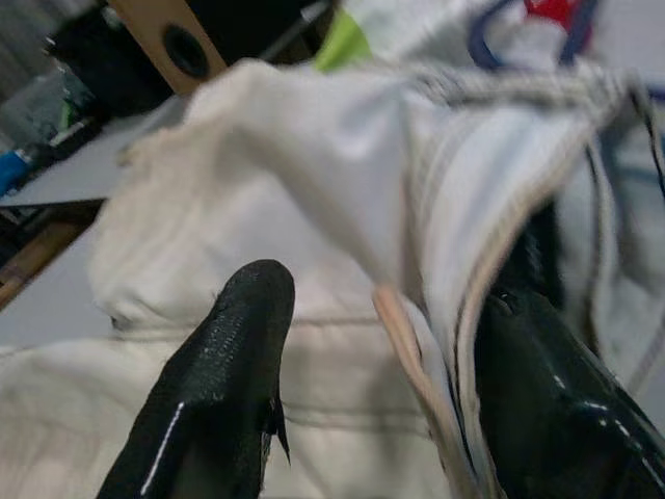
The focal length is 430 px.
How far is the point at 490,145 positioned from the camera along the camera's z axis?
89 millimetres

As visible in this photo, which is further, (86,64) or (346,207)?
(86,64)

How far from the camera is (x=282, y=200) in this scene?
14.3 centimetres

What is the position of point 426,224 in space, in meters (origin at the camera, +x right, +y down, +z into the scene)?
(0.020, -0.006, 0.093)

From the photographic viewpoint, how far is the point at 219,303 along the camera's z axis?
79mm

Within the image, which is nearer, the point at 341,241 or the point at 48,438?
the point at 341,241

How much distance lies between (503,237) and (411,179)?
3.9 centimetres

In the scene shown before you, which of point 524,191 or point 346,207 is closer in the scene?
point 524,191

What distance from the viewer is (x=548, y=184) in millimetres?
76

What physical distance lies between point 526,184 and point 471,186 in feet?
0.037

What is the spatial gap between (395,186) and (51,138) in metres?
1.300

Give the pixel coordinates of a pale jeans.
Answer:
(312, 208)

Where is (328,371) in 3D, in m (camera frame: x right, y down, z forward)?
(-0.002, 0.036, 0.125)

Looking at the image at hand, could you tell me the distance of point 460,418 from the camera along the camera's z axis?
0.071 meters

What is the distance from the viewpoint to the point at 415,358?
2.81 inches

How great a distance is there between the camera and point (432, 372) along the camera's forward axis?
0.072 m

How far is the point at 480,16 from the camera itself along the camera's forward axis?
0.831 ft

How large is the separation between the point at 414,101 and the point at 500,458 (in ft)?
0.291
